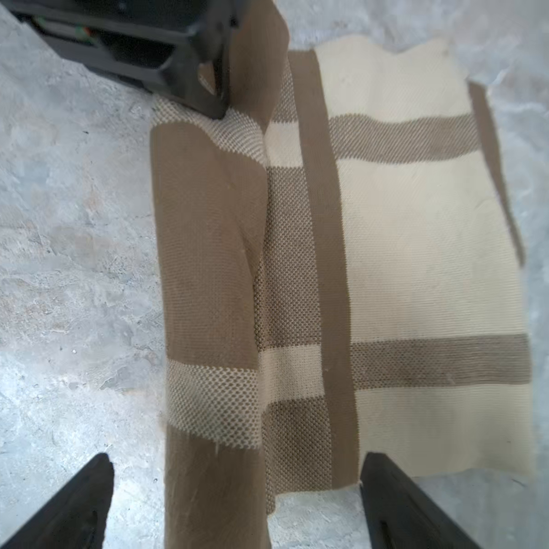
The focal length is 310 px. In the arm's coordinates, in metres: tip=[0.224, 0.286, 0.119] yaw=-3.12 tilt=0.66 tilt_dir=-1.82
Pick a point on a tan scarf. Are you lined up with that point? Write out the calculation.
Tan scarf: at (347, 340)
Going straight down, the gripper lands at: (222, 417)
Error right in the image ≈ 0.098 m
Error up in the image ≈ 0.033 m
Image right, in the arm's axes = (cos(yaw), sin(yaw)) = (cos(-3.12), sin(-3.12)) = (-1.000, -0.022)
Image up, in the arm's axes = (-sin(yaw), cos(yaw)) = (0.022, -1.000)
Move = error right × image right + error up × image up = 0.098 × (-1.000, -0.022) + 0.033 × (0.022, -1.000) = (-0.097, -0.035) m
Goal = tip + move = (0.224, 0.286) + (-0.097, -0.035) = (0.127, 0.251) m
Distance to move = √((-0.097)² + (-0.035)²) = 0.103 m
Lined up (within 0.02 m)? 0.103 ≥ 0.02, so no
